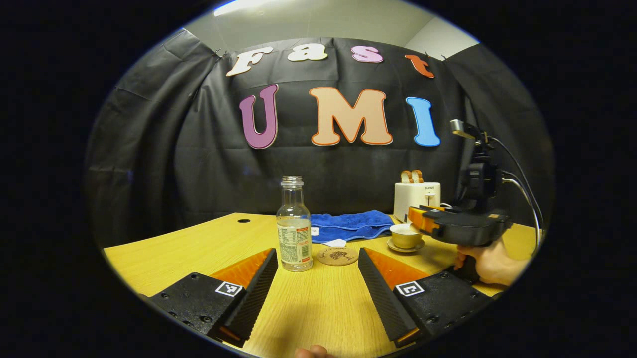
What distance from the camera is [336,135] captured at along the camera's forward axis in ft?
1.999

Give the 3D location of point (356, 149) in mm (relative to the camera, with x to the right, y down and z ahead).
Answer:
(155, -145, 618)

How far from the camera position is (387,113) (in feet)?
1.979

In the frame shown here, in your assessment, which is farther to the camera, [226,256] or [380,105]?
[380,105]

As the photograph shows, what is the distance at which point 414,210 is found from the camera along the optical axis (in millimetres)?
253

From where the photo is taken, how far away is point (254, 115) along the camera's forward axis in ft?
2.113

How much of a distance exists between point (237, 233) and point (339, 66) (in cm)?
94.4

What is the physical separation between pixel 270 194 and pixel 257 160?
183 millimetres

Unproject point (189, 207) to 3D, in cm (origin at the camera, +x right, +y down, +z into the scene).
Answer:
(-68.4, 16.0, 63.3)

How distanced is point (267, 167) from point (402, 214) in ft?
1.914

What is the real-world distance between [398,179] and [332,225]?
0.362m

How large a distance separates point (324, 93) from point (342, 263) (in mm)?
705

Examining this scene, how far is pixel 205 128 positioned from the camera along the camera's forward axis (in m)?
0.656

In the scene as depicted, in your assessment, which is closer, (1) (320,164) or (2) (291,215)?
(2) (291,215)

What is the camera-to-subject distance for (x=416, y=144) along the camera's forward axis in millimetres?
598

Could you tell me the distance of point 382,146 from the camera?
61.4 cm

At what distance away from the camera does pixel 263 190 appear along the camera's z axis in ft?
2.221

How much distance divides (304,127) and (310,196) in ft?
1.068

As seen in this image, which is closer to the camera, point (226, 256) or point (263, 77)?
point (226, 256)

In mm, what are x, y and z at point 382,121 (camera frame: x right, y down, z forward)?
(276, -291, 594)

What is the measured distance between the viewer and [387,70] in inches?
23.06
